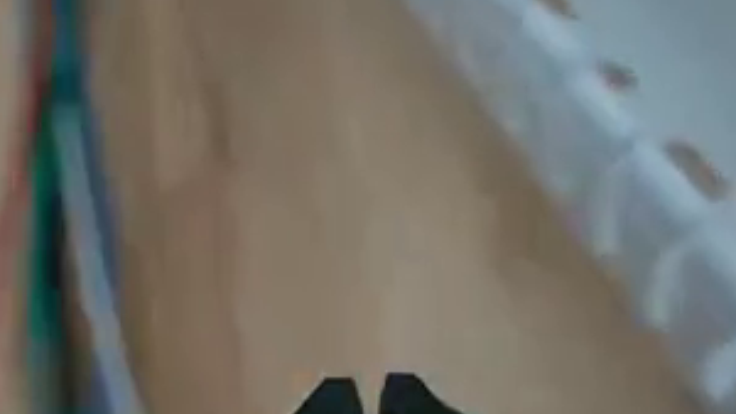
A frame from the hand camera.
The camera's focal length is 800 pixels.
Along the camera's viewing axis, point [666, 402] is 14 cm out.
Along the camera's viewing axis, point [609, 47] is 17 cm out.
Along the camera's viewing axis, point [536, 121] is 17 cm out.
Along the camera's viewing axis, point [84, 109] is 19 cm out.
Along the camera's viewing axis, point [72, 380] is 16 cm out.
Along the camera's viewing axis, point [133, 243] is 17 cm out.
